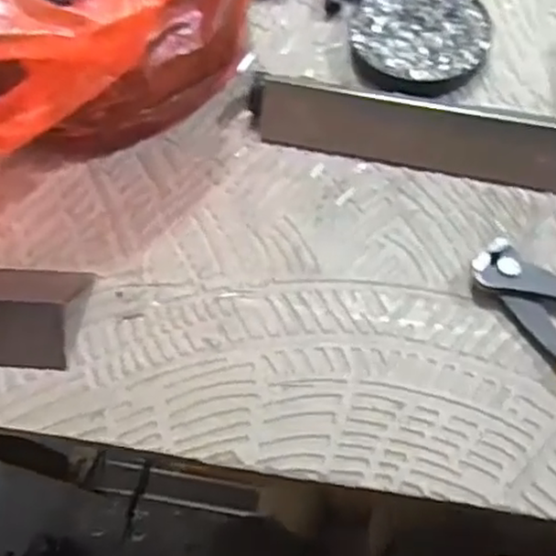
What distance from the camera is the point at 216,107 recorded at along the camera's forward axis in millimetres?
405

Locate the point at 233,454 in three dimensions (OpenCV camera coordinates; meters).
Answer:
(-0.019, 0.079, 0.321)

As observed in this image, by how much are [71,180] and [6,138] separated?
0.074m

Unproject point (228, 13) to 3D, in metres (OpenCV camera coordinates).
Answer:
(-0.027, -0.145, 0.368)

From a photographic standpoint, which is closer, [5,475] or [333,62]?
[333,62]

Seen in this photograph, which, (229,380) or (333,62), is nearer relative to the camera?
(229,380)

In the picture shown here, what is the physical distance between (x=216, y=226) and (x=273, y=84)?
8.7 cm

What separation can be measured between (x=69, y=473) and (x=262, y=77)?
2.409 ft

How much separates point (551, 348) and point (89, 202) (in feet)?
0.837

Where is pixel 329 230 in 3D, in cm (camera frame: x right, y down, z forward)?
(2.8, -2.6, 36.5)

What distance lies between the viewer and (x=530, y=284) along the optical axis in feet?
1.074

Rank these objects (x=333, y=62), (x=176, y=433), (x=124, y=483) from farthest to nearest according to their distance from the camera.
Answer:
1. (x=124, y=483)
2. (x=333, y=62)
3. (x=176, y=433)

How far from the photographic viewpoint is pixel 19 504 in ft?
3.589

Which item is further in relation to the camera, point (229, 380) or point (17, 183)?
point (17, 183)

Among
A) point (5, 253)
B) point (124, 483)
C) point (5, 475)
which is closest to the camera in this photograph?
point (5, 253)

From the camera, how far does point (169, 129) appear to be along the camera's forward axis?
403 millimetres

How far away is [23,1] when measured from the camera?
294 millimetres

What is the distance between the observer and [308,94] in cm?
38.7

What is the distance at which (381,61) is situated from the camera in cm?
39.5

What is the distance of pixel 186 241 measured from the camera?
1.211 feet

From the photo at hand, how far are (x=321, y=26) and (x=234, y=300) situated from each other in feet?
0.650

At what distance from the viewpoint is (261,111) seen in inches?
15.14

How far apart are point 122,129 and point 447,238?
0.193 m
